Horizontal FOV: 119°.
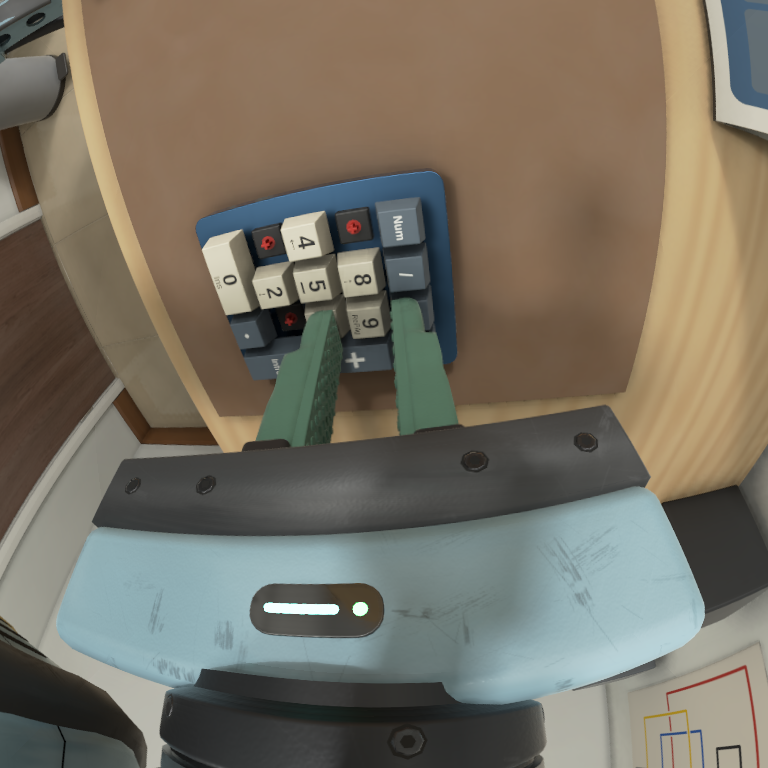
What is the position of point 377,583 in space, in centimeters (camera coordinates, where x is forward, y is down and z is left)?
(4.5, 2.7, 0.1)

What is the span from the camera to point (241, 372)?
221 millimetres

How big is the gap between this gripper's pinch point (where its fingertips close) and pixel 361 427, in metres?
0.116

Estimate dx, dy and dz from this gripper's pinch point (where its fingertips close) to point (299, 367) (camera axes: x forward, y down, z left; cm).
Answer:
(-3.7, 1.9, 1.9)

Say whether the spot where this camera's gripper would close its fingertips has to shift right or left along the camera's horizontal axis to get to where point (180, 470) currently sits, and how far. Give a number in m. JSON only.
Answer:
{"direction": "left", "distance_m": 0.035}

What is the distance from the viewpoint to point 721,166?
0.113 meters

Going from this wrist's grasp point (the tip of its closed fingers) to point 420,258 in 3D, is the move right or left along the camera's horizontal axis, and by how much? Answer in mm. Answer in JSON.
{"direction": "right", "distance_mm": 21}

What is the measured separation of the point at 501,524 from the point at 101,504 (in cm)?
8.1

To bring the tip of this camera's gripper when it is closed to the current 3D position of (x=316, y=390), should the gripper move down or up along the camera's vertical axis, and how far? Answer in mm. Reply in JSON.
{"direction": "down", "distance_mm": 26}

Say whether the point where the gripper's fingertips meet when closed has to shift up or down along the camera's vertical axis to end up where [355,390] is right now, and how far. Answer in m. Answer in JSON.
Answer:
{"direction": "down", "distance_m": 0.028}

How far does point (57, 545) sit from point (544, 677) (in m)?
1.633

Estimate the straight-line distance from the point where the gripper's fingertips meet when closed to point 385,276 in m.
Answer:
0.025

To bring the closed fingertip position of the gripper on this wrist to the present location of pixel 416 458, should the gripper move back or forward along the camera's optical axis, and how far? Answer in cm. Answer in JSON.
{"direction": "back", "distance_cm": 8.8}

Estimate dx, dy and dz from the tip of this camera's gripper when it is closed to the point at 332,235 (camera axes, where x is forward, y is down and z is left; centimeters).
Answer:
(-0.3, -3.9, 1.4)

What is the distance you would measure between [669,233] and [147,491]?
24.1cm

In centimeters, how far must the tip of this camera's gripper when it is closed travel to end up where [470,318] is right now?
6.3

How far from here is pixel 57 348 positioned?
103.4cm

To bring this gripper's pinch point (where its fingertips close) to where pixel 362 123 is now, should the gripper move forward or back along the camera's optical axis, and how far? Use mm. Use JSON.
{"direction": "back", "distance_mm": 21}

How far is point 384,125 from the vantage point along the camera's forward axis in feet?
0.424

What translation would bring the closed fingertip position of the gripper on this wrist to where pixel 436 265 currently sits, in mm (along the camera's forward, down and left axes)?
(2, -27, -30)
